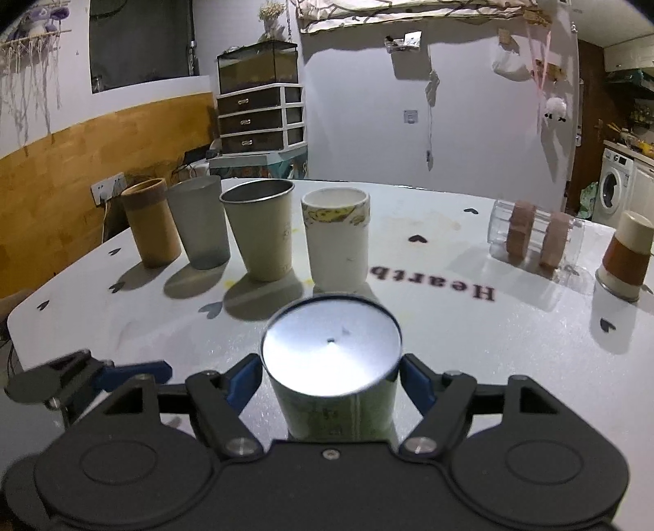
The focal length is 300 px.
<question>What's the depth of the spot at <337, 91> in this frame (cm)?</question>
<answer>108.2 cm from the camera.</answer>
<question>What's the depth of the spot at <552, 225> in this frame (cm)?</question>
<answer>29.5 cm from the camera.</answer>
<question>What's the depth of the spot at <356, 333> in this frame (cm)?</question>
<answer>13.4 cm from the camera.</answer>
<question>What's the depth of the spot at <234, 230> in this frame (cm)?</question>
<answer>31.3 cm from the camera.</answer>
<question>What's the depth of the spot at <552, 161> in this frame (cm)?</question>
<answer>86.4 cm from the camera.</answer>
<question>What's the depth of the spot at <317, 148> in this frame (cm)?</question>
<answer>126.8 cm from the camera.</answer>
